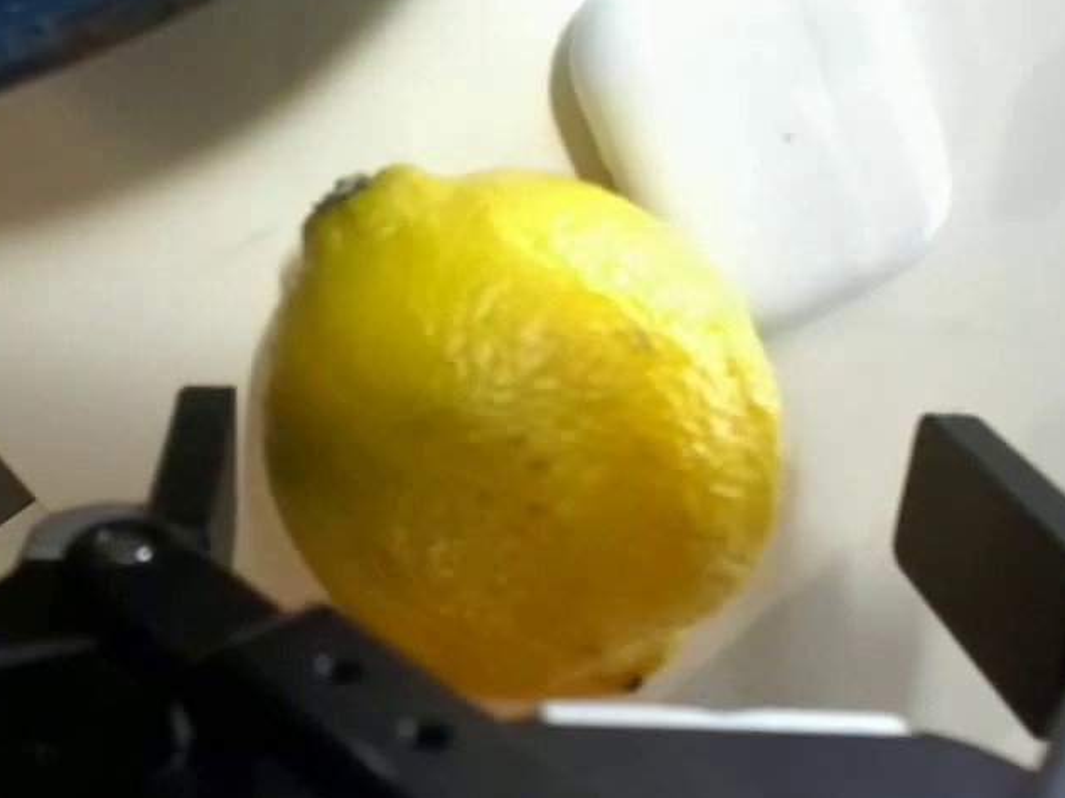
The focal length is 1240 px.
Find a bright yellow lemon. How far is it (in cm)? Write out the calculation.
Position in the image: (519, 430)
Edges: (263, 428), (781, 446)
Size in the image = √((781 − 263)² + (446 − 428)²) = 518 px
True size ≈ 6.4 cm
Depth = focal length × true size ÷ size in the image = 1240 × 6.4 ÷ 518 = 15.3 cm
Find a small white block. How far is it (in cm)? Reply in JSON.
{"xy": [782, 154], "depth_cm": 17.6}
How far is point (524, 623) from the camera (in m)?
0.149
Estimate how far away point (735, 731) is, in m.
0.096
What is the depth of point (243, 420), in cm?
19.8
